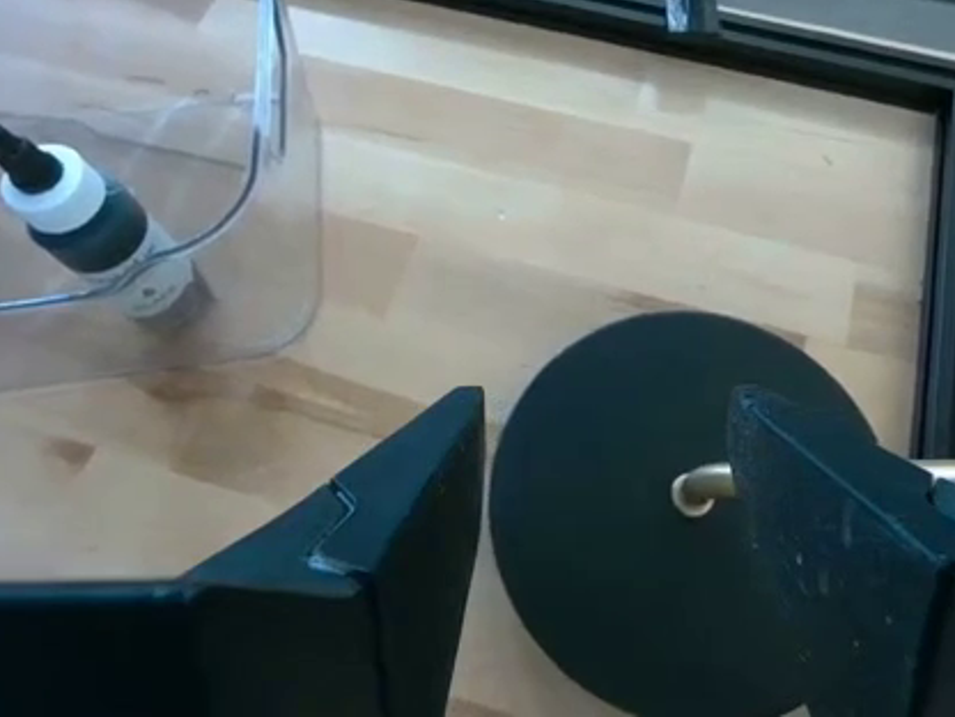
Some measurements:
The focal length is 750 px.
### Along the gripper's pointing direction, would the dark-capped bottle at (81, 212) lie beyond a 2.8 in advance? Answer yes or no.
Yes

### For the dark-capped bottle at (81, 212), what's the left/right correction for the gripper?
Left: 6.8 in

